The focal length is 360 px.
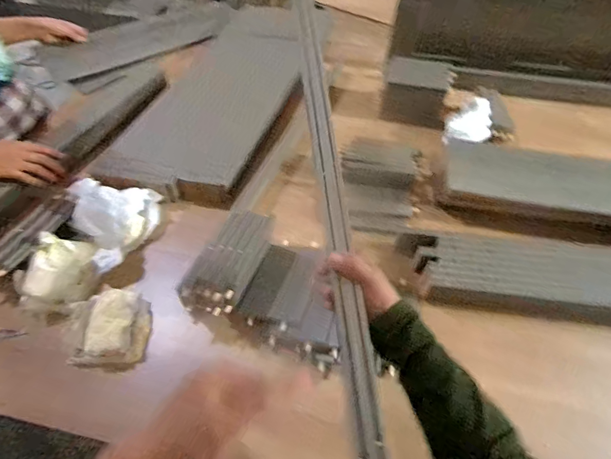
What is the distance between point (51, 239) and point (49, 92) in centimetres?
53.6

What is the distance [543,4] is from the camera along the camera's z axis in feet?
3.411

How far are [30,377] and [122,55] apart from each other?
110.7cm

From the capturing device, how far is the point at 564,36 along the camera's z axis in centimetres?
107.5

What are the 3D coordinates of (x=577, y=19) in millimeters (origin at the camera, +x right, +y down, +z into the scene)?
(774, -599, 1040)

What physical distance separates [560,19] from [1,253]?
1472 mm

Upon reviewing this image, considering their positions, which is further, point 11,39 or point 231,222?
point 11,39

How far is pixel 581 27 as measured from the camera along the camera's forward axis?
41.35 inches

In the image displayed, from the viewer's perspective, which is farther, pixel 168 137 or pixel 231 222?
pixel 168 137

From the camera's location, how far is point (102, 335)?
0.605 m

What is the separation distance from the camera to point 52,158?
2.554 ft

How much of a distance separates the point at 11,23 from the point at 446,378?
1.308 metres

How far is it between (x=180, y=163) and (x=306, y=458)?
0.643m

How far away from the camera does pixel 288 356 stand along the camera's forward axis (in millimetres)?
610

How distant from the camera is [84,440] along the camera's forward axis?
1.791 feet

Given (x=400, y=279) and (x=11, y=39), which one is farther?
(x=11, y=39)

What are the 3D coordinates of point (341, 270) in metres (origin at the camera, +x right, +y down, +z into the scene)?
(0.040, 0.045, 0.401)

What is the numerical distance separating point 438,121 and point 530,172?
25.2 cm

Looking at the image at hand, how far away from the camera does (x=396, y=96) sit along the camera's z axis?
0.978 m

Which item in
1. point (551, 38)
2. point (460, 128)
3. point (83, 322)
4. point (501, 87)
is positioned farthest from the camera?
point (501, 87)

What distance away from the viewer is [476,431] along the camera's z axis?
0.340 m

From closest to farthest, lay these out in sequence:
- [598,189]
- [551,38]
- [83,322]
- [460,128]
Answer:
[83,322], [598,189], [460,128], [551,38]

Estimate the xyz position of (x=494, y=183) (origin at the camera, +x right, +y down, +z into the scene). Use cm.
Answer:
(45.4, -10.9, 87.6)
